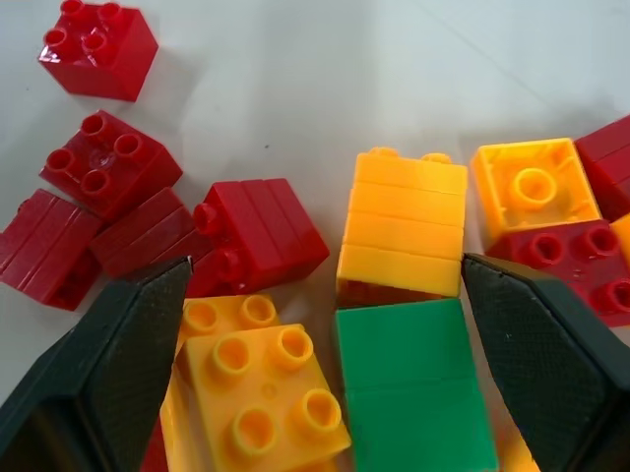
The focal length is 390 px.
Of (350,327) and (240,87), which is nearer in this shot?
(350,327)

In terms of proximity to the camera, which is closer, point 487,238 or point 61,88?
point 487,238

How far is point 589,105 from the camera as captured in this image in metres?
0.143

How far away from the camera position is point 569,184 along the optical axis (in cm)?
11.8

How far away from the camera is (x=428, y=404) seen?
8.6 centimetres

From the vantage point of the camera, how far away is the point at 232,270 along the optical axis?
105 millimetres

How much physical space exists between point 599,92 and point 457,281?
108 mm

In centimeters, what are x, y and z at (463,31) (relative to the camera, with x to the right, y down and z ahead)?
(6.4, -8.5, 16.0)

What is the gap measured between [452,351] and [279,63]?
0.125m

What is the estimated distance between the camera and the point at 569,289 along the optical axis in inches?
2.82

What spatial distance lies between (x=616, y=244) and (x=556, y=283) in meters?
0.045

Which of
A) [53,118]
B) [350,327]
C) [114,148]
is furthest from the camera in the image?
[53,118]

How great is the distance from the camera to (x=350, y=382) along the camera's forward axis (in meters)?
0.089

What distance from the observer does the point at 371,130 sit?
0.142 meters

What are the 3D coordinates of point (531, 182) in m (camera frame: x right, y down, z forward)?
(0.069, -0.017, 0.120)

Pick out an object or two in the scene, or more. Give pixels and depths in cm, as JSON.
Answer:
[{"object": "orange studded brick", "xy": [258, 397], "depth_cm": 8.4}, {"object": "green block", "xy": [414, 389], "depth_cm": 8.8}]

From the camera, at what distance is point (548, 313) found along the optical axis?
6.6 centimetres

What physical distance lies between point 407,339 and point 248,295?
1.72 inches
